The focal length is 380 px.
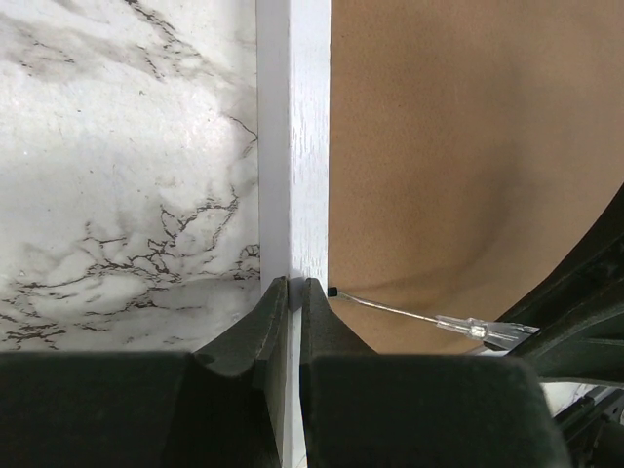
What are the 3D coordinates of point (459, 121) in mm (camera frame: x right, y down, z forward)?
(80, -65, 211)

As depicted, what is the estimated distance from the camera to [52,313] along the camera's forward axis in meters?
0.12

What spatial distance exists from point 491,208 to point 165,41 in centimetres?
20.3

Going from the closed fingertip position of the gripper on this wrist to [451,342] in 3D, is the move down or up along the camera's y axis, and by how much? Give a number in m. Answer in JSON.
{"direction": "down", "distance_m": 0.047}

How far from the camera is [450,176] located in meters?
0.21

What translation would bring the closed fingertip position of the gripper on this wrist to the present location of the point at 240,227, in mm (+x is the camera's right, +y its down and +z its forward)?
(-24, -23, 10)

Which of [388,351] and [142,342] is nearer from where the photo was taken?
[142,342]

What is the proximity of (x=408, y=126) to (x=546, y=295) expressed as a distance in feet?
0.33

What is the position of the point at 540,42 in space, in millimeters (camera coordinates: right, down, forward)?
(142, -124, 238)

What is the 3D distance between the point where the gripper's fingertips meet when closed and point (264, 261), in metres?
0.02

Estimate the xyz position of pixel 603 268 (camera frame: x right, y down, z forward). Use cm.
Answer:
(11.9, 1.2, 15.6)

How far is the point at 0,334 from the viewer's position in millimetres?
118

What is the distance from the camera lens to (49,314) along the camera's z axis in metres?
0.12

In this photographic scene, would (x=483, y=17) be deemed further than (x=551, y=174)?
No

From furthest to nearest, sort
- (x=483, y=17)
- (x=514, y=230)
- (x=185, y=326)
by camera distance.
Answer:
(x=514, y=230) > (x=483, y=17) > (x=185, y=326)

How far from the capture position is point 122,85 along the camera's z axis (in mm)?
126

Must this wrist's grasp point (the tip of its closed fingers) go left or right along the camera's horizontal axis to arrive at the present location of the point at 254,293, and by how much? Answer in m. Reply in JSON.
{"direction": "left", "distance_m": 0.020}

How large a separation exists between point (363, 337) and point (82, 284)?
13.1 centimetres

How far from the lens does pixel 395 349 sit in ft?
0.70

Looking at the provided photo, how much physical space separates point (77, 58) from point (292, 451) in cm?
17.9

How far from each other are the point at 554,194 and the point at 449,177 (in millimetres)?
117

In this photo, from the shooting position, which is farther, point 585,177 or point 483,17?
point 585,177

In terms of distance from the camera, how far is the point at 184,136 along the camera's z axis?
140mm

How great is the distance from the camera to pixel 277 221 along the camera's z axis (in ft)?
0.50

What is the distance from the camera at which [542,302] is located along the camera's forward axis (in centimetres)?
16.5

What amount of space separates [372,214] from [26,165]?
0.14m

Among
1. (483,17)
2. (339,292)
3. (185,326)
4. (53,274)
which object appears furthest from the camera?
(483,17)
